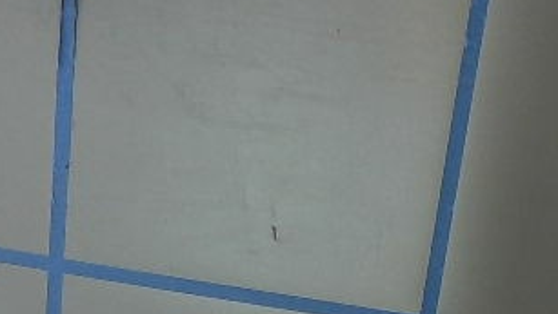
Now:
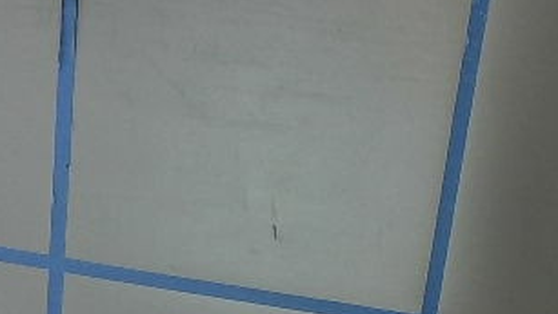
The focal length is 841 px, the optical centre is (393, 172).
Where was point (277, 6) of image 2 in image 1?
[276, 7]
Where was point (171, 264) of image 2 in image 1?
[170, 265]
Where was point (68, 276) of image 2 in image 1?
[66, 277]
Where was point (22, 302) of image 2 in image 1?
[21, 303]
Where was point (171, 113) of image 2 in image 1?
[170, 114]
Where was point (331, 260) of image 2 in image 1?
[330, 261]
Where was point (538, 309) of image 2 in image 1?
[537, 310]
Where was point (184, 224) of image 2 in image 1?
[183, 225]
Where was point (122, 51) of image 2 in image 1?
[121, 52]
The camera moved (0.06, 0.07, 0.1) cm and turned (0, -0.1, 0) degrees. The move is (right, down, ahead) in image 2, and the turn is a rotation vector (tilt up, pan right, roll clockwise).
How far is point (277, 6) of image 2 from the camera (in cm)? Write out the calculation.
Match in image 1: (276, 7)
Lens distortion: small
Corrected for the turn = (276, 7) rotated by (0, 0.1, 0) degrees = (277, 7)
Shift in y = 7 − 6 = 1 px, too small to triangulate
Depth by eye ≈ 48.6 cm
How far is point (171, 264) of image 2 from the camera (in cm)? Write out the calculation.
Match in image 1: (170, 265)
Lens distortion: small
Corrected for the turn = (170, 265) rotated by (0, 0.1, 0) degrees = (172, 265)
Shift in x = 172 − 171 = 1 px, too small to triangulate
Depth by eye ≈ 52.7 cm
